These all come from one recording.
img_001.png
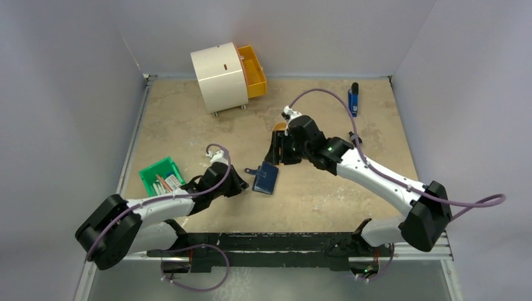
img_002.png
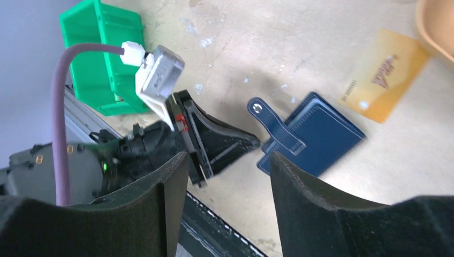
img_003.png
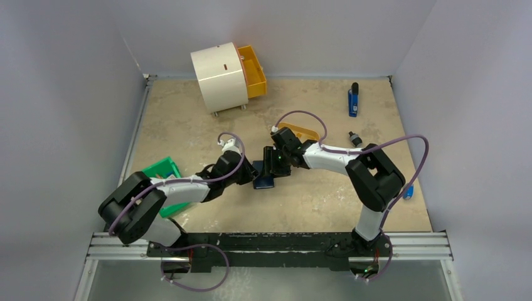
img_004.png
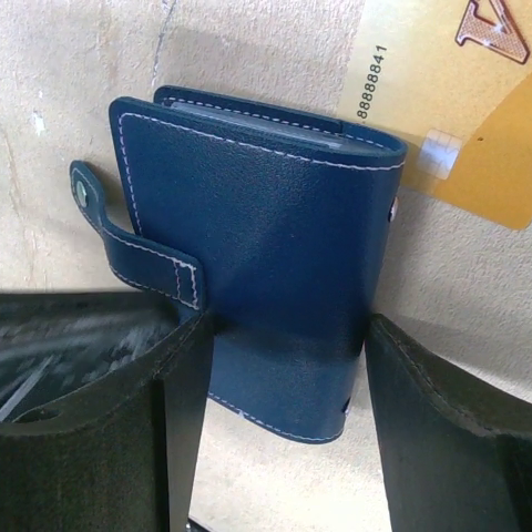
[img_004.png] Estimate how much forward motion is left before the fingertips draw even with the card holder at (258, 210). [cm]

Roughly 0.5 centimetres

